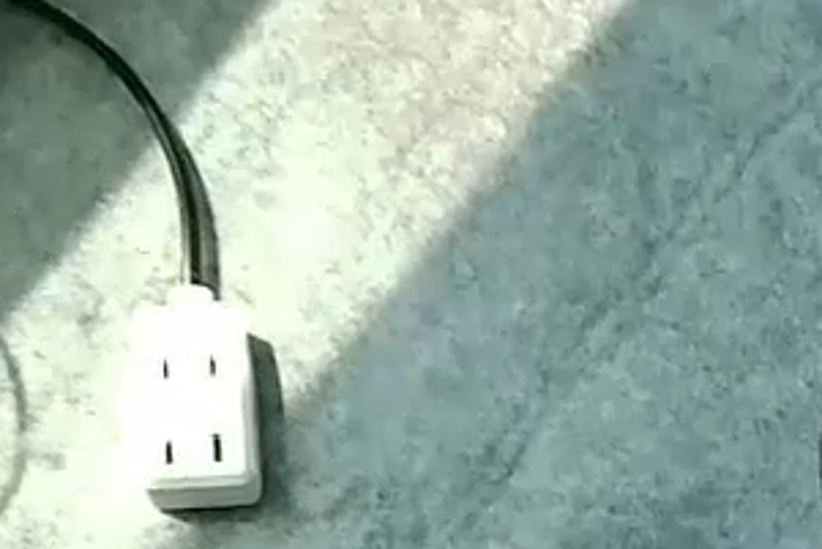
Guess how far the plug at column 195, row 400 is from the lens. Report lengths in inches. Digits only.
12.0
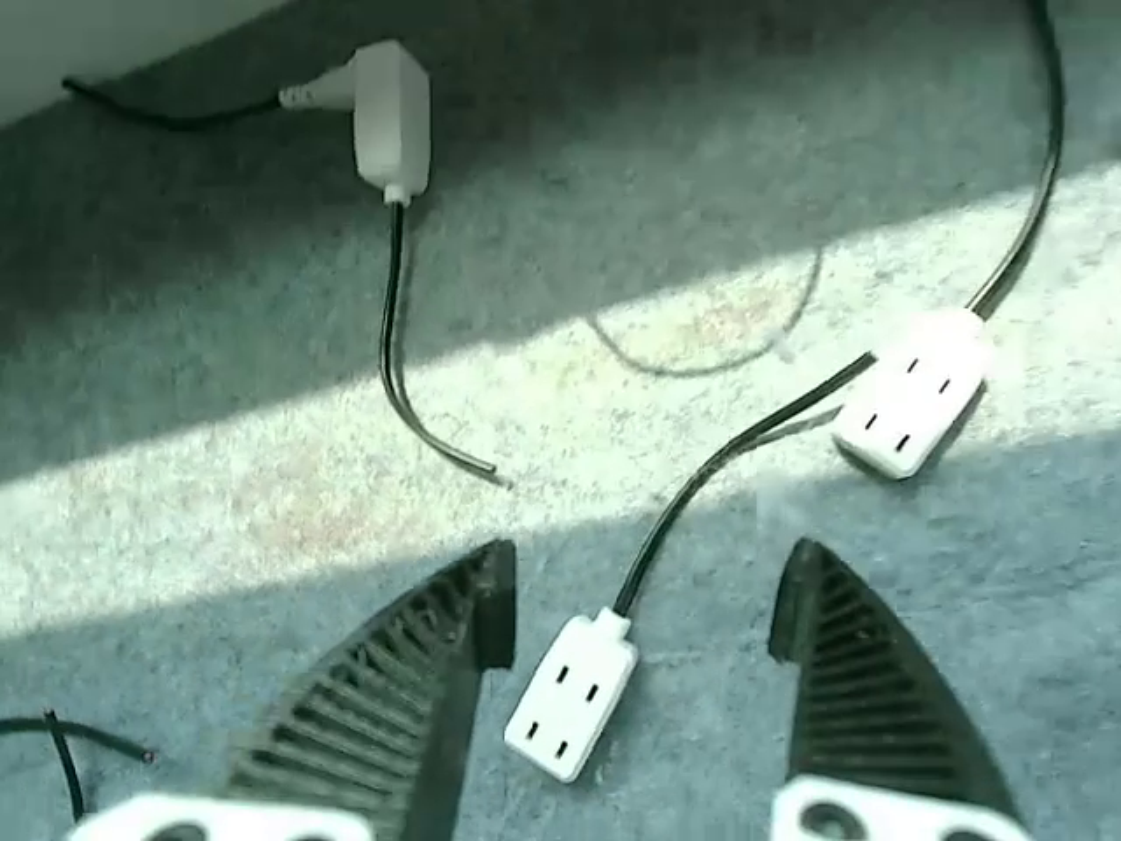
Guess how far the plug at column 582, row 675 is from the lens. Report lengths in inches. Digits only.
10.8
